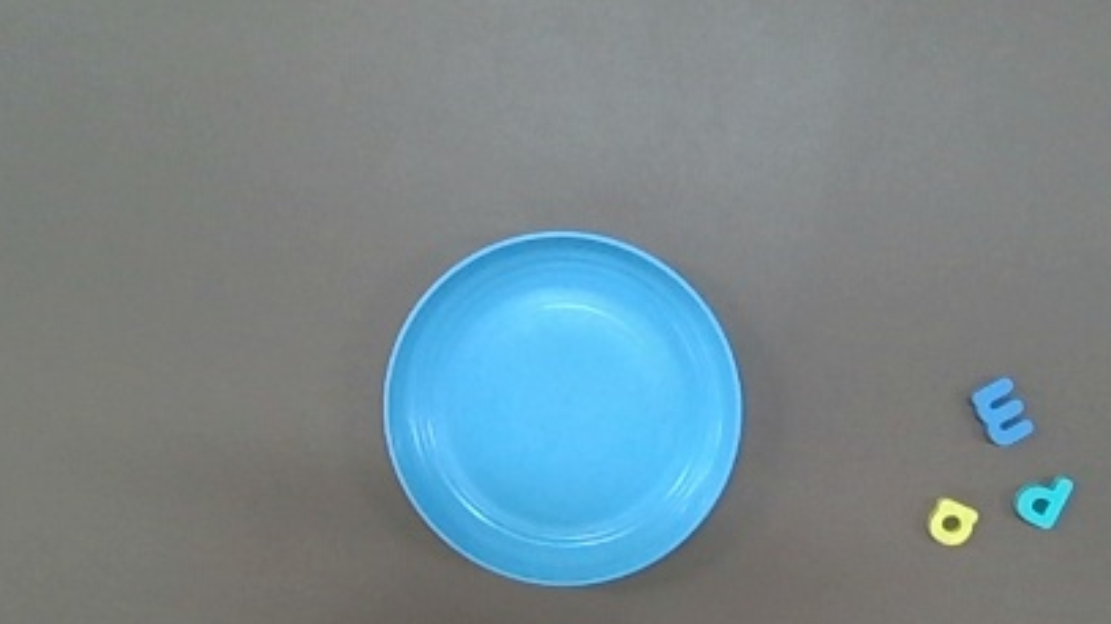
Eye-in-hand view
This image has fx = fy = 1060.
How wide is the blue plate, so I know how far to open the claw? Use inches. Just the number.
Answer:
7.7
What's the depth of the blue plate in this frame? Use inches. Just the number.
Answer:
23.6
